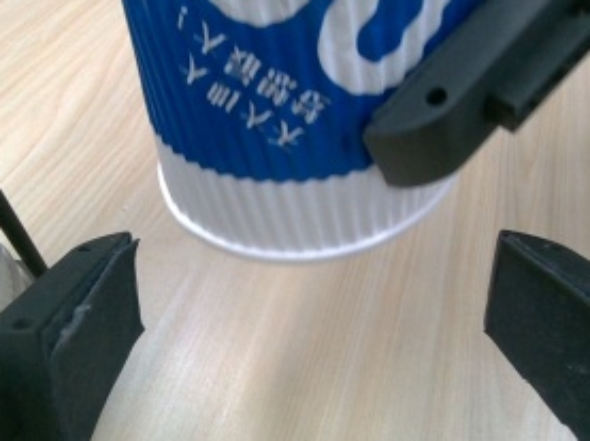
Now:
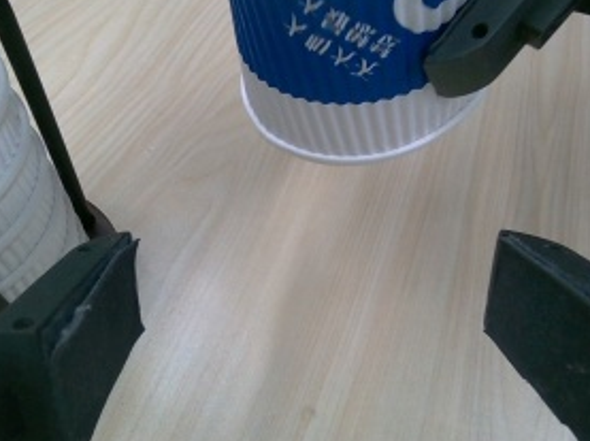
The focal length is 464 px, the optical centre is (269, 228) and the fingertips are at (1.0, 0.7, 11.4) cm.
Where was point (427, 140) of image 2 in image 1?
[380, 239]
